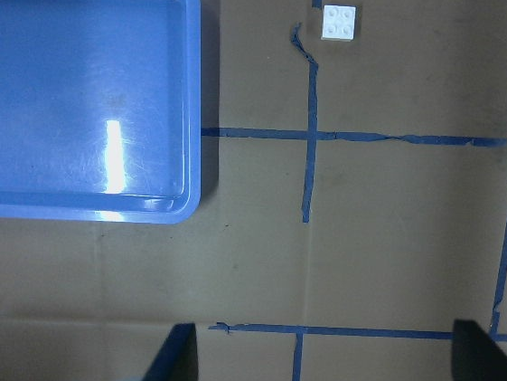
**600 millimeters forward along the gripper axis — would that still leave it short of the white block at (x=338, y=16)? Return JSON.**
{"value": false}

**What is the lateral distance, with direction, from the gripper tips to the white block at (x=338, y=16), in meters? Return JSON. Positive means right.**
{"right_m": 0.035}

